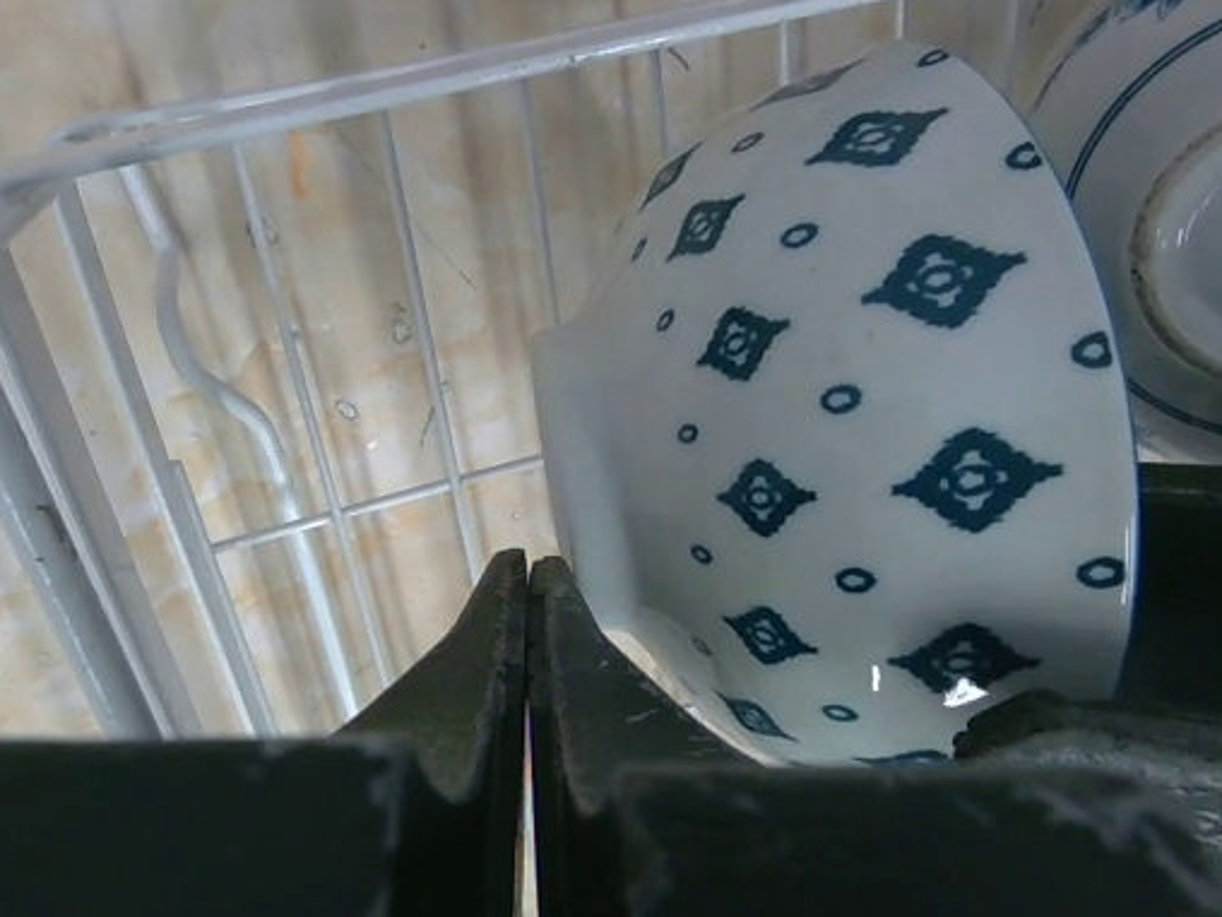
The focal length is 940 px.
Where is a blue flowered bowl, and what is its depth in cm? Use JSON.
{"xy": [833, 410], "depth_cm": 11.7}
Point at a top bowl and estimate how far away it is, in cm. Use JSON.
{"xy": [1158, 111], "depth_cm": 15.7}
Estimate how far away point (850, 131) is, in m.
0.125
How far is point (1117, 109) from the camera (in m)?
0.164
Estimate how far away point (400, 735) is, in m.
0.080
